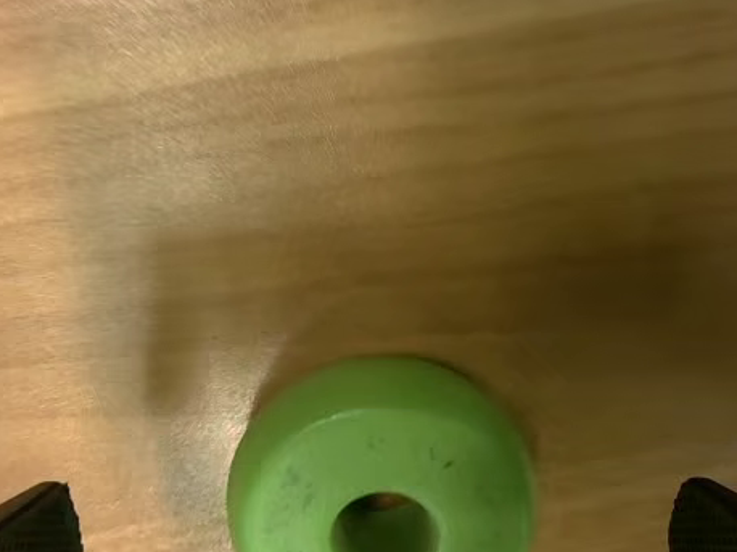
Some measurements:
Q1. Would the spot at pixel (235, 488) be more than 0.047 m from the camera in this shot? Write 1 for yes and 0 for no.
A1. 1

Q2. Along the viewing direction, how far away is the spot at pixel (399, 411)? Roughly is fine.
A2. 0.10 m.

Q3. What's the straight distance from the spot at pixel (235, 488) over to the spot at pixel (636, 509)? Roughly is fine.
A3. 0.08 m.

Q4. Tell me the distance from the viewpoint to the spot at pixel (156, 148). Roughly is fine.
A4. 0.10 m.

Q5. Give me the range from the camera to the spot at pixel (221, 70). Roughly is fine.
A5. 0.10 m.

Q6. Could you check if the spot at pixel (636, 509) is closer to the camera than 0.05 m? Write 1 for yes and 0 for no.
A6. 0

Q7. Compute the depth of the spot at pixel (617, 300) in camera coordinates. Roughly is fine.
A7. 0.11 m.

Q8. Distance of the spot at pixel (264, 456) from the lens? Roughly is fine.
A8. 0.10 m.

